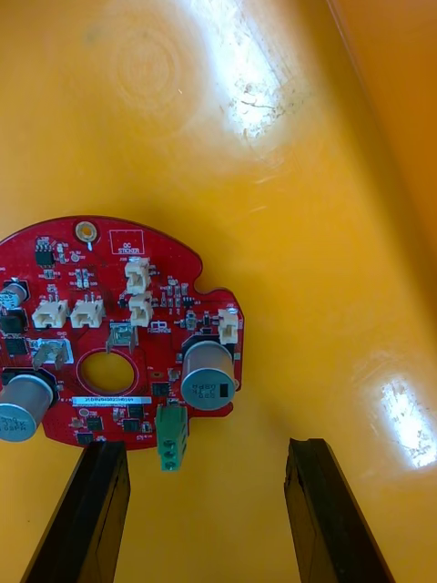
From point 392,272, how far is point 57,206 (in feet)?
0.372

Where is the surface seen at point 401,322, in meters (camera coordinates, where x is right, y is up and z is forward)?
(0.068, -0.014, 0.126)

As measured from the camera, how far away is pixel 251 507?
0.481 ft

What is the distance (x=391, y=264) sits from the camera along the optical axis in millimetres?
121

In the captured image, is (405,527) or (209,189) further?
(405,527)

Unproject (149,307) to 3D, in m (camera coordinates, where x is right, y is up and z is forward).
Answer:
(-0.018, -0.008, 0.110)

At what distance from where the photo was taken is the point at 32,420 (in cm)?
11.0

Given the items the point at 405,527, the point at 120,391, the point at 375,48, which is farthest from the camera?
the point at 405,527

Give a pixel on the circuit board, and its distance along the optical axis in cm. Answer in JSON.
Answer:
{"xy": [110, 338], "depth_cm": 11.5}

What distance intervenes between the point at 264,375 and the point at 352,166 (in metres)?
0.077

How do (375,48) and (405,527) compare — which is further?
(405,527)

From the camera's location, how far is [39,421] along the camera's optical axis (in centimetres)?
11.3

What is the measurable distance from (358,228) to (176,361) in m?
0.075

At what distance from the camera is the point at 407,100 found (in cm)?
10.3

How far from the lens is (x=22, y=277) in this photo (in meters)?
0.108

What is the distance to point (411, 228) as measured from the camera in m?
0.117

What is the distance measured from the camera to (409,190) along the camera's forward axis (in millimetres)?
113

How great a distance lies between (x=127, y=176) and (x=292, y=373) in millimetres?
89
